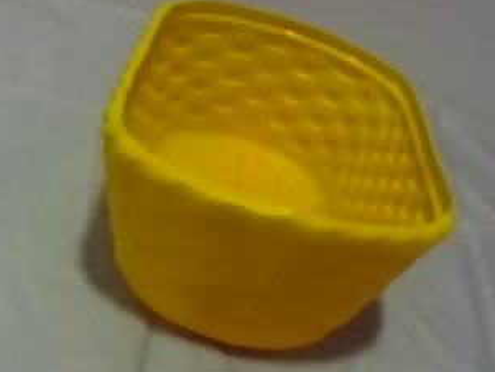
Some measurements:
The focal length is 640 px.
Query: In this image, is the yellow basket @ (x=254, y=239) narrower than 3 inches?
Result: Nope.
Query: Estimate depth: the yellow basket @ (x=254, y=239). Answer in inches. No need to be exact. Answer in a sentence.
Result: The distance from the camera to the yellow basket @ (x=254, y=239) comes out to 11 inches.
